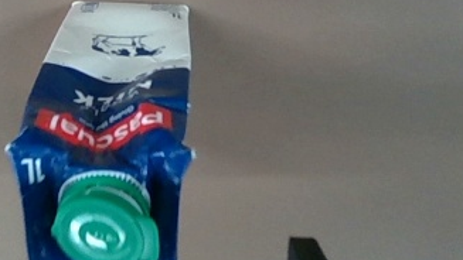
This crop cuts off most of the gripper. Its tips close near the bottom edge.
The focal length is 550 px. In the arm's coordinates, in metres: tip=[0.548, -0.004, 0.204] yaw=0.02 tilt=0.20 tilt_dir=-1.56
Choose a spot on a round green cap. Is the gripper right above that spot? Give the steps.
Round green cap: pixel (102, 229)
Where the gripper would land: (132, 239)
Gap right in the image ≈ -0.010 m
Gap up in the image ≈ 0.002 m
Image right, in the arm's axes = (cos(yaw), sin(yaw)) = (cos(0.02), sin(0.02)) = (1.000, 0.020)
Image up, in the arm's axes = (-sin(yaw), cos(yaw)) = (-0.020, 1.000)
Move = gap right * image right + gap up * image up = -0.010 * (1.000, 0.020) + 0.002 * (-0.020, 1.000) = (-0.010, 0.002) m
Target = tip + move = (0.548, -0.004) + (-0.010, 0.002) = (0.538, -0.002) m
Length of the move = sqrt((-0.010)^2 + 0.002^2) = 0.010 m
Lined up (within 0.02 m)? 0.010 < 0.02, so yes
